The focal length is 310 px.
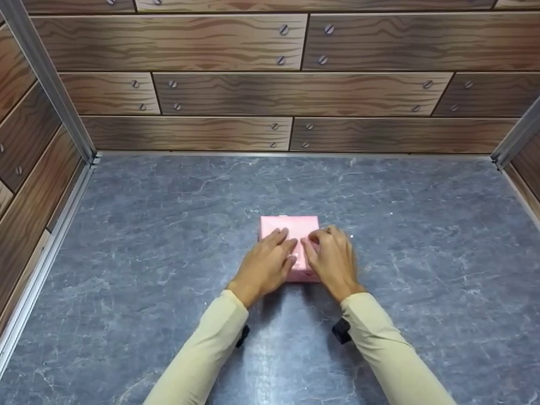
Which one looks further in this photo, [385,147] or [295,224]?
[385,147]

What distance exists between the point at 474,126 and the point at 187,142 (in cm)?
78.6

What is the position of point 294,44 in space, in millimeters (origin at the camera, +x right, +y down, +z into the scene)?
(52, -343, 666)

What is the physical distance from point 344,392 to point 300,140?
60.6 centimetres

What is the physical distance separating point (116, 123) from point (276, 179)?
0.473 m

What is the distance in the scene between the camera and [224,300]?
1.506 ft

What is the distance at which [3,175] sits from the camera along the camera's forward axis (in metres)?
0.567

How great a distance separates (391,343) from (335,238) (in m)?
0.176

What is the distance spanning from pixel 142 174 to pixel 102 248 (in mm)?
233

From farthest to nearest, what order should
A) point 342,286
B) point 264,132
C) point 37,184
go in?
point 264,132 → point 37,184 → point 342,286

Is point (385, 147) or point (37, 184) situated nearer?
point (37, 184)

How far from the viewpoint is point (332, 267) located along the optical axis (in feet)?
1.755

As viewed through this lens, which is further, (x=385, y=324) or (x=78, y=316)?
(x=78, y=316)

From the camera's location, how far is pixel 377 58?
70.4 centimetres

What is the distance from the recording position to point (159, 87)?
0.728 m

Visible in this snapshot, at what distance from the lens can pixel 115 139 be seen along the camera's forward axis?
33.66 inches

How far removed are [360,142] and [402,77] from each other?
19.7 centimetres

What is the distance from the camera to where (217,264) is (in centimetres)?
65.5

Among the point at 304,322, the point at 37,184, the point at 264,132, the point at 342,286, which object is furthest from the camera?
the point at 264,132

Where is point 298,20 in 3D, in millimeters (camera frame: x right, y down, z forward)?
(58, -375, 631)

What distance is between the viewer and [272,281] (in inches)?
20.30

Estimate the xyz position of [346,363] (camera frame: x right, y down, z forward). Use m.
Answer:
(0.132, 0.284, 0.563)

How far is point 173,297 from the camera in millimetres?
605
